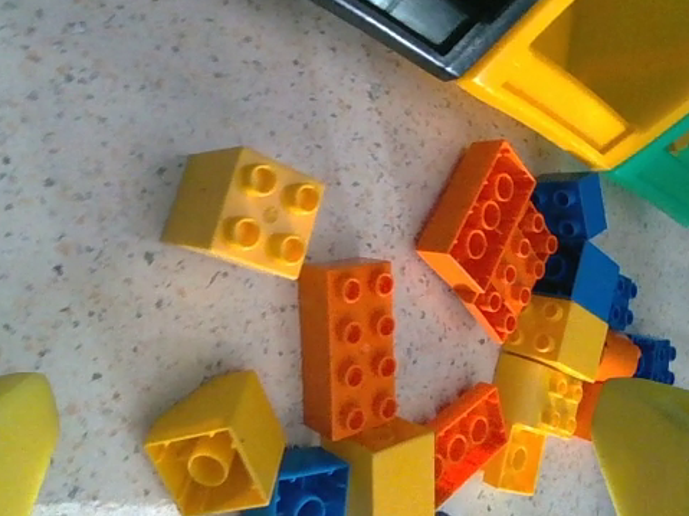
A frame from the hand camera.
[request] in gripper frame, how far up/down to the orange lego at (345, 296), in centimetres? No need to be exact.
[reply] 5 down
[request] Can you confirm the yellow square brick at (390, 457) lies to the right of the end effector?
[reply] yep
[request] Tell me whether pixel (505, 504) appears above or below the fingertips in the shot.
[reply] below
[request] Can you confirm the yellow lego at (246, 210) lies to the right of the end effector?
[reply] nope
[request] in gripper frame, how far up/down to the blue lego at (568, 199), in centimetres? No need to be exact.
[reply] 5 down
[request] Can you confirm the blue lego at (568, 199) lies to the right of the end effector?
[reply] yep
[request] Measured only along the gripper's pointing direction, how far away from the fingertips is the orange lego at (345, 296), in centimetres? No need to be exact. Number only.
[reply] 10
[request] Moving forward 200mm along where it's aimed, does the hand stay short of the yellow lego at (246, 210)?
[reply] nope
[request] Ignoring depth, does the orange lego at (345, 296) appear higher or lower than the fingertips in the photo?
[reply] higher
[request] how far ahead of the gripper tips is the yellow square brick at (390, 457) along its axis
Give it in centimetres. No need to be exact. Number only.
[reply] 7
